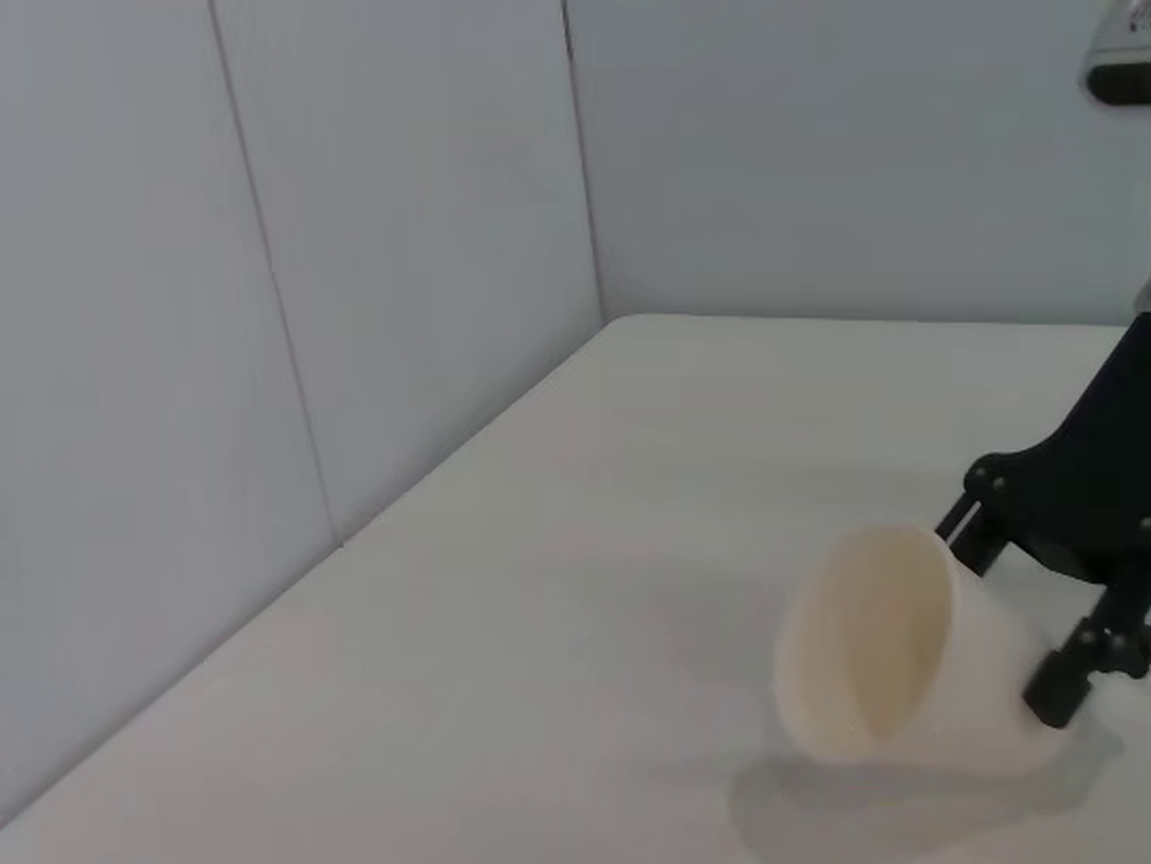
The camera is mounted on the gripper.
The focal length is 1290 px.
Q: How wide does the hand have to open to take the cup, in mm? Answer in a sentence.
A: Side to side, the width of the cup is about 84 mm.
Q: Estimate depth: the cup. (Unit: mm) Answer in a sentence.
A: The distance between the camera and the cup comes out to 412 mm.
